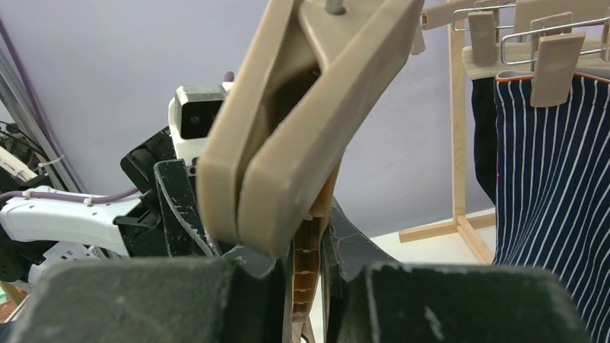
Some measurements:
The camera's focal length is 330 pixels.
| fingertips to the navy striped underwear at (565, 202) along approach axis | 4.4cm |
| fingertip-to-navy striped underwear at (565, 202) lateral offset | right: 18.5cm |
